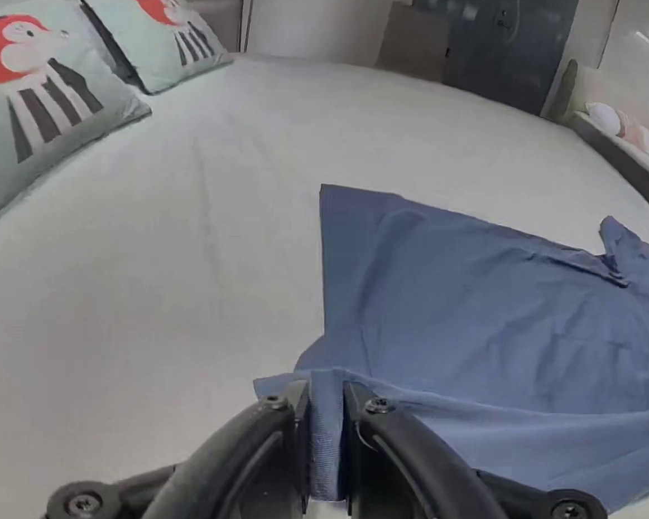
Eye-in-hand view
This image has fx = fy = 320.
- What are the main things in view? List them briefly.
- Blue fabric, patterned pillows, white bed surface, black gripper
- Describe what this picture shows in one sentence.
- A black two-fingered gripper holds the edge of a blue piece of fabric lying on a white bed-like surface, with two patterned pillows at the upper left.
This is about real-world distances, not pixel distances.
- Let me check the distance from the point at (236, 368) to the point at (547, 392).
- approx. 25.3 cm
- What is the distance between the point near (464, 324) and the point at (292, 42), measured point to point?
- approx. 269.8 cm
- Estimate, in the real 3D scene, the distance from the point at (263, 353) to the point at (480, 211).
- approx. 33.8 cm
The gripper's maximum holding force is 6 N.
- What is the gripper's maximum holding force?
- 6 N
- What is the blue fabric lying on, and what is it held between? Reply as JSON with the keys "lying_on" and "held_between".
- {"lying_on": "white bed-like surface", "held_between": "black gripper fingers"}
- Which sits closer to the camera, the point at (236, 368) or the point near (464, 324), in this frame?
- the point at (236, 368)
